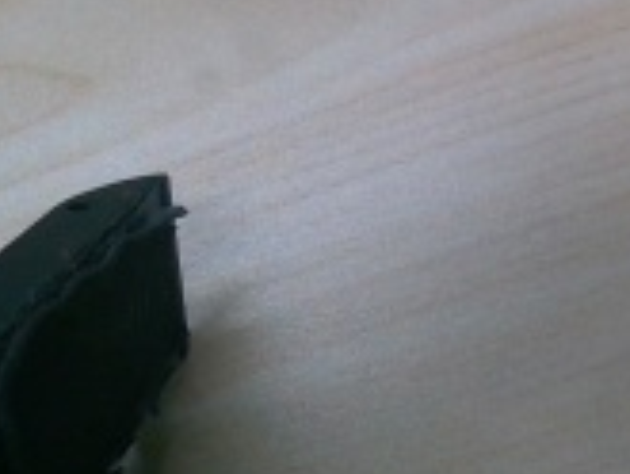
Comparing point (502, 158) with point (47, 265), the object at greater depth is point (502, 158).
